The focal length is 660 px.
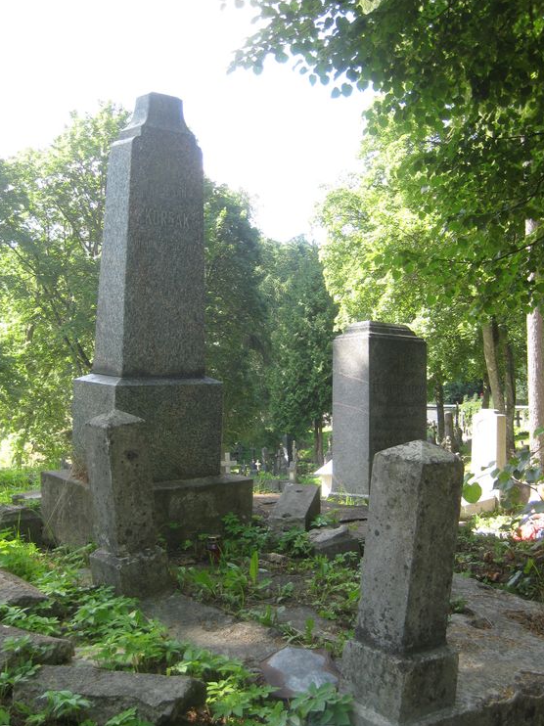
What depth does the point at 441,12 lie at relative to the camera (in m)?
5.26

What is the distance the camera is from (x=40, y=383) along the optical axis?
2110 centimetres

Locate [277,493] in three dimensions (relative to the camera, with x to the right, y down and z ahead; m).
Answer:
(0.07, 1.75, 8.83)

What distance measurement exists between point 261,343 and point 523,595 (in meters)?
20.5

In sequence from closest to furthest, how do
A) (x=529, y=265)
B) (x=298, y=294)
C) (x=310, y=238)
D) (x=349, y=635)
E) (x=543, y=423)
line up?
1. (x=349, y=635)
2. (x=529, y=265)
3. (x=543, y=423)
4. (x=298, y=294)
5. (x=310, y=238)

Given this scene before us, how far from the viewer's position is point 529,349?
1339cm

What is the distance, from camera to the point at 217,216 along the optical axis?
71.6 feet

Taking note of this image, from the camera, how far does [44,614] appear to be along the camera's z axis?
346cm

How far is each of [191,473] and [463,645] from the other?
2684 mm

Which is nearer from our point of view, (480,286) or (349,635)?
(349,635)

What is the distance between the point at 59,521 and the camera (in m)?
5.40

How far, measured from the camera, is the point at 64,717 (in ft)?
8.13

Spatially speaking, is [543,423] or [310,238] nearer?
[543,423]

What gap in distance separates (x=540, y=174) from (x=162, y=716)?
5.40 meters

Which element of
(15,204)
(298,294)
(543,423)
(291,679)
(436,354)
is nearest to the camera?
(291,679)

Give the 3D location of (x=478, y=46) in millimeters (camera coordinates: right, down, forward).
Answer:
(1601, -2447, 5130)

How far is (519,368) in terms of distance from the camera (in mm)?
29075

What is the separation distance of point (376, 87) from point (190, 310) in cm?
252

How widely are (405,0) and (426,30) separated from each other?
0.64 meters

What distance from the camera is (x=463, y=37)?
205 inches

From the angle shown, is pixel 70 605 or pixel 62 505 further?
pixel 62 505

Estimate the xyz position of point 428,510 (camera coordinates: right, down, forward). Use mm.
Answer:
(607, 573, 2563)

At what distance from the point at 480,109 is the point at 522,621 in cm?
439
